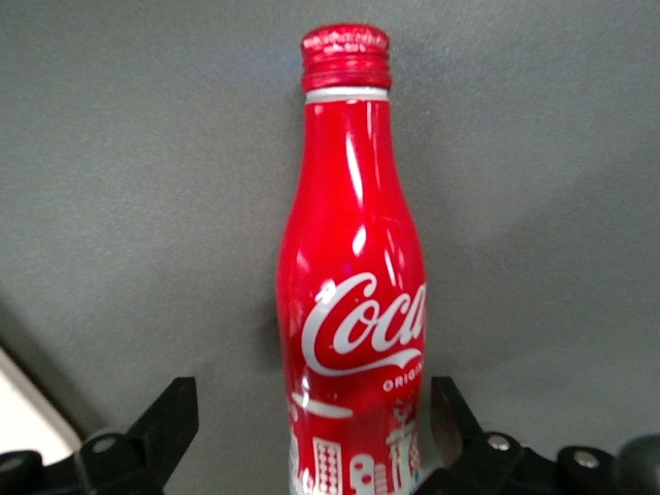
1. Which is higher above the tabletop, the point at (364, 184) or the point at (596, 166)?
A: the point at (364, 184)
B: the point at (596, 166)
A
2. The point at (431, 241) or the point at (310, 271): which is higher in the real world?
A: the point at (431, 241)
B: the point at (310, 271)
B
